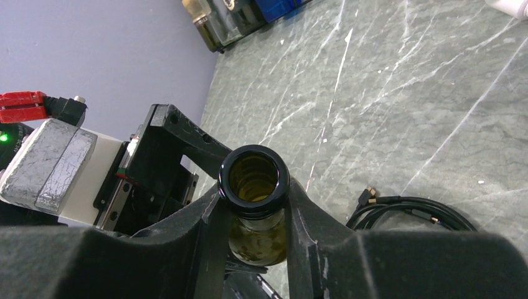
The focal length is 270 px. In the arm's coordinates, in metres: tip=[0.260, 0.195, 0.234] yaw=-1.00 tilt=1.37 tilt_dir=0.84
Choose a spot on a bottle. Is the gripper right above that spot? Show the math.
Bottle: at (253, 175)
Spot straight below the gripper: (258, 182)
Error right in the image ≈ 0.008 m
Error up in the image ≈ 0.001 m
Image right, in the arm's axes = (cos(yaw), sin(yaw)) = (cos(-1.00), sin(-1.00)) = (0.540, -0.841)
Image up, in the arm's axes = (-sin(yaw), cos(yaw)) = (0.841, 0.540)
Move = error right × image right + error up × image up = 0.008 × (0.540, -0.841) + 0.001 × (0.841, 0.540) = (0.005, -0.006) m
Goal = tip + move = (0.260, 0.195) + (0.005, -0.006) = (0.265, 0.189) m
Length of the move = √(0.005² + (-0.006)²) = 0.008 m
Lined up (within 0.02 m)? 0.008 < 0.02, so yes
